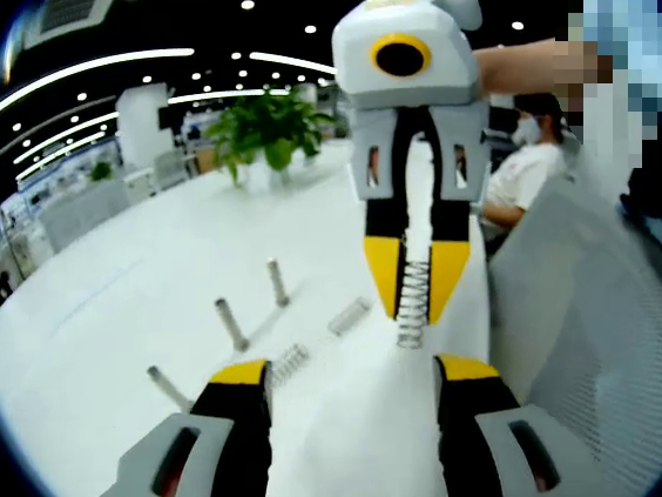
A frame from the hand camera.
the pins near (229, 323) depth (from camera): 200 millimeters
pixel (326, 436) depth estimate: 141 millimeters
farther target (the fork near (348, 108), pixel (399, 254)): Can't see any fork
pixel (270, 147) behind pixel (156, 354) (depth): 370 millimeters
